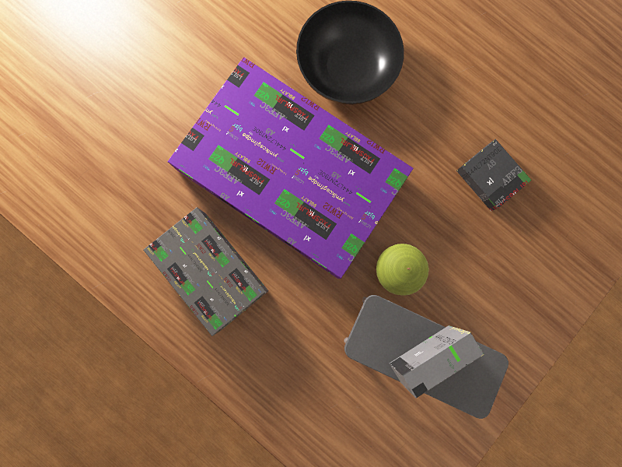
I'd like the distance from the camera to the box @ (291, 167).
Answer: The distance from the camera to the box @ (291, 167) is 652mm.
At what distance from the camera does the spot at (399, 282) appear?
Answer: In camera coordinates, the spot at (399, 282) has a depth of 628mm.
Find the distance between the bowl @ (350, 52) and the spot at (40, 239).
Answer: A straight line from the bowl @ (350, 52) to the spot at (40, 239) would be 562mm long.
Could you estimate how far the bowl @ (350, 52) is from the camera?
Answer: By my estimate, the bowl @ (350, 52) is 725mm from the camera.
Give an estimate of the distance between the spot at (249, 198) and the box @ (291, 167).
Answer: A string stretched from the spot at (249, 198) to the box @ (291, 167) would measure 74mm.
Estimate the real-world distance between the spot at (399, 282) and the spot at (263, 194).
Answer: The distance of the spot at (399, 282) from the spot at (263, 194) is about 228mm.
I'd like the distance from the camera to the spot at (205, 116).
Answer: Looking through the camera, the spot at (205, 116) is about 657mm away.
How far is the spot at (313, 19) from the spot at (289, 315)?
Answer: Measured in 3D, the distance from the spot at (313, 19) to the spot at (289, 315) is 451mm.
